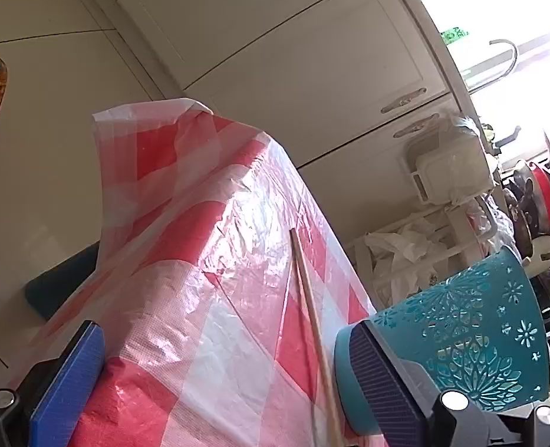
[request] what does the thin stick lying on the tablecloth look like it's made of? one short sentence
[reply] it looks like it's made of wood.
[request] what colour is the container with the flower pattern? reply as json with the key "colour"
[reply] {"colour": "teal"}
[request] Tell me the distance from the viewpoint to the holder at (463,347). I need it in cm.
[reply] 21.4
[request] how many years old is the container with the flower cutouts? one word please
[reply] unknown
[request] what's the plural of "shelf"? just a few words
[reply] it's "shelves"
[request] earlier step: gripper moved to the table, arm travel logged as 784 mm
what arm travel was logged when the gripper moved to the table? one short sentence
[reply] the logged arm travel was 784 mm.
